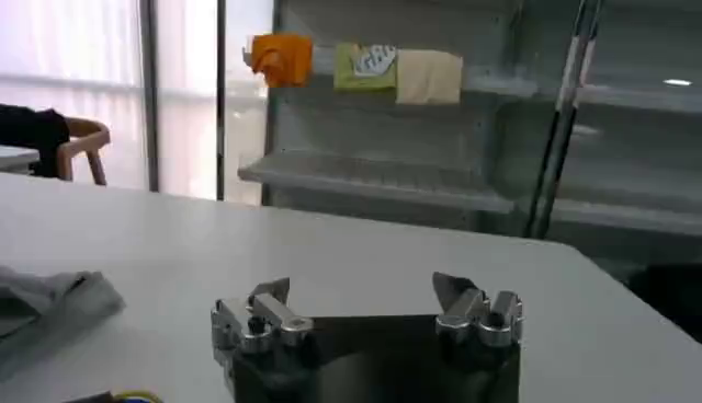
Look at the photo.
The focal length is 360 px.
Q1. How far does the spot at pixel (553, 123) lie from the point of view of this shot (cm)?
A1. around 99 cm

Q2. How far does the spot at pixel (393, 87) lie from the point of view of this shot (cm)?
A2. around 108 cm

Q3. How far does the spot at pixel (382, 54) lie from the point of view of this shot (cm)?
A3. around 108 cm

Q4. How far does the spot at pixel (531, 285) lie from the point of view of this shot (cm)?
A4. around 47 cm

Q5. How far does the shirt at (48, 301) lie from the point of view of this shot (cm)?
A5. around 31 cm

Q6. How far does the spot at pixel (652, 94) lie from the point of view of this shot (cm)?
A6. around 105 cm

